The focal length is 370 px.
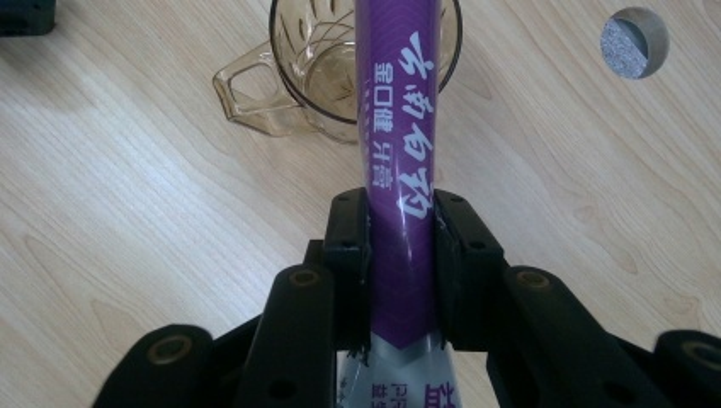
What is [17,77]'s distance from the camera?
0.761 ft

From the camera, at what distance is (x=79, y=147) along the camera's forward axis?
0.773 feet

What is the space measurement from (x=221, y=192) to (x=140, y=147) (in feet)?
0.20

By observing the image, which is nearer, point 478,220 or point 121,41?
point 478,220

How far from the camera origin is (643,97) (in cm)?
25.8

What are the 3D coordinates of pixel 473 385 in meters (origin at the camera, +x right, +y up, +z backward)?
(0.080, -0.127, -0.258)

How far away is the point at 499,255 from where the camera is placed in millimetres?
77

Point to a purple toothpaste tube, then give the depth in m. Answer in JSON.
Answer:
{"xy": [400, 170], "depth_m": 0.088}

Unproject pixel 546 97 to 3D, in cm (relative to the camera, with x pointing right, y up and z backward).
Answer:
(13.0, 7.4, -25.4)

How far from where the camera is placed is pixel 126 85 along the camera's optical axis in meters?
0.24

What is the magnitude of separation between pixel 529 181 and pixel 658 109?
10.7cm

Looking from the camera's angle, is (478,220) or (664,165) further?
(664,165)

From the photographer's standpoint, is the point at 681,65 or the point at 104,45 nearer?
the point at 104,45

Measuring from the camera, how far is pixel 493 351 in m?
0.08

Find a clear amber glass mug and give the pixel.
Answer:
(315,72)

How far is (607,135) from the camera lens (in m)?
0.26

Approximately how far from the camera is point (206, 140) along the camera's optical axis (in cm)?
24.1

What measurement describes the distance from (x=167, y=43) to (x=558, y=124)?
0.27 metres

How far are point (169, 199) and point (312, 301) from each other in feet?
0.69
